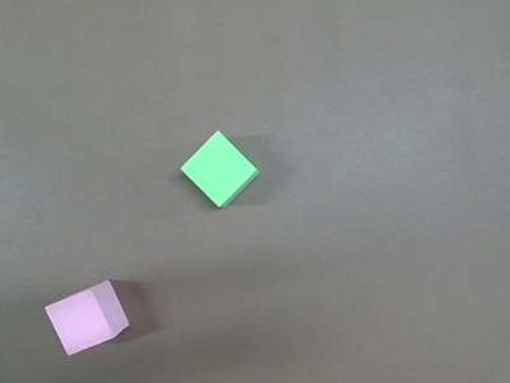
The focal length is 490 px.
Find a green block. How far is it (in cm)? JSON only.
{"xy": [217, 167], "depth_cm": 54.4}
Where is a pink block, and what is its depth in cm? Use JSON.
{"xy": [88, 316], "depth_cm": 55.5}
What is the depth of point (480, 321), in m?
0.626
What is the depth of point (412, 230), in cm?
61.0
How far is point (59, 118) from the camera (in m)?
0.588
